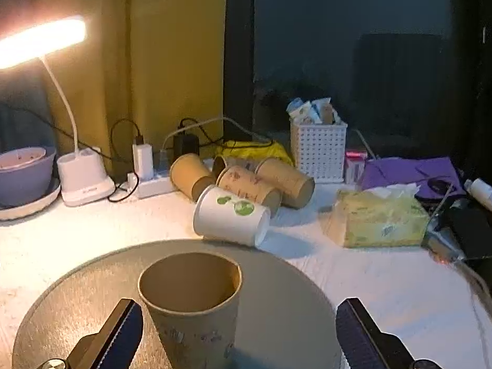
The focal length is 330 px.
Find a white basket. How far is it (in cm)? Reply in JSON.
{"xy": [317, 145], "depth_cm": 59.1}
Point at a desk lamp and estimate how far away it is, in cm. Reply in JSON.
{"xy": [84, 178], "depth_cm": 57.1}
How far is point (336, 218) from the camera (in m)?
0.439
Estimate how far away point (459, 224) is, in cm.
40.6
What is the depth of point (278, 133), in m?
0.751
